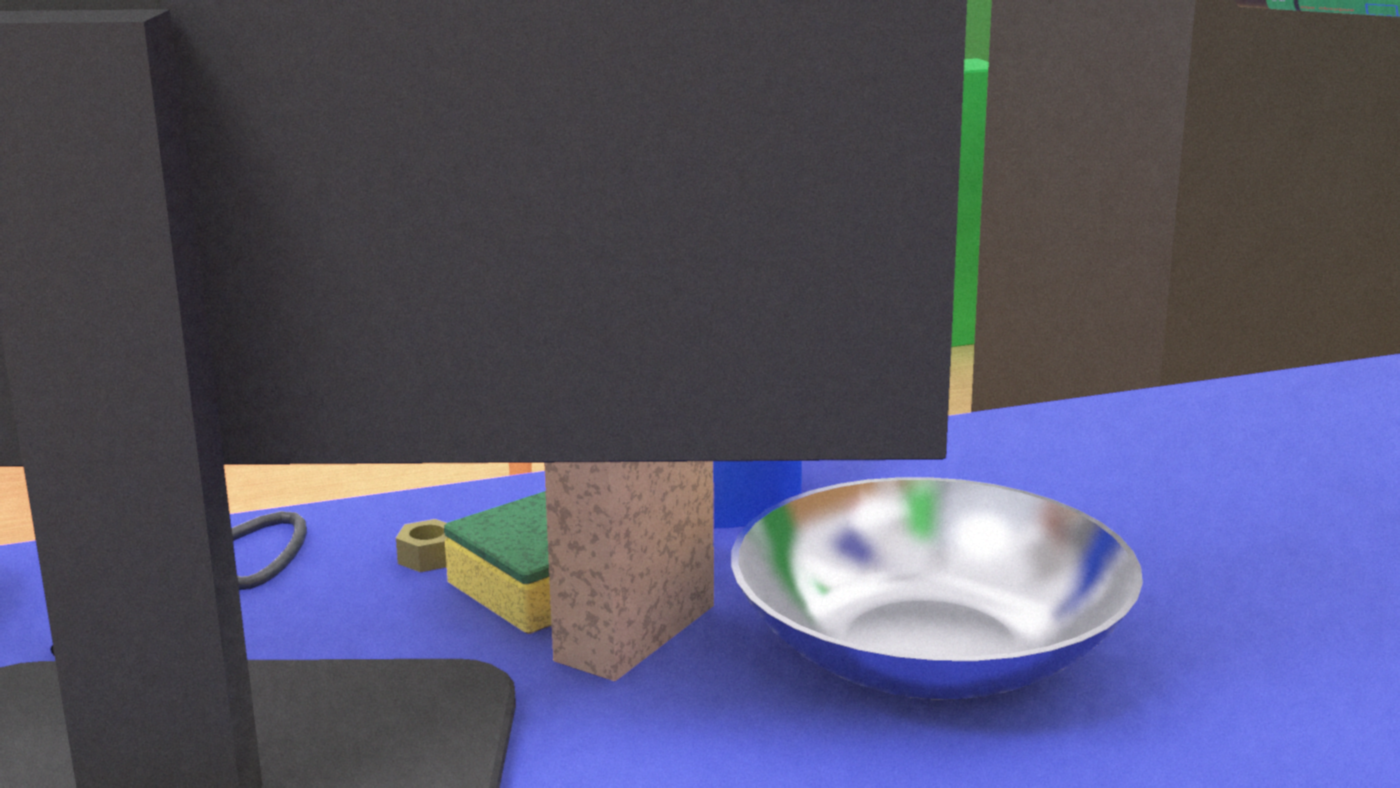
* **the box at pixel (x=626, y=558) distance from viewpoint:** 0.669 m.
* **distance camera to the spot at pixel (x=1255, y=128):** 2.158 m.
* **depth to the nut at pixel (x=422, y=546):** 0.769 m.
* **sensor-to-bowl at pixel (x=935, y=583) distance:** 0.744 m.
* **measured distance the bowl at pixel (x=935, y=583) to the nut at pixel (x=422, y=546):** 0.232 m.
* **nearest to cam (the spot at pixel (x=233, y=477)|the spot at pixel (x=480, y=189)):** The spot at pixel (x=480, y=189).
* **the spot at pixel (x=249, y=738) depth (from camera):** 0.581 m.
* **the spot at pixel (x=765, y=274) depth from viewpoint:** 0.531 m.
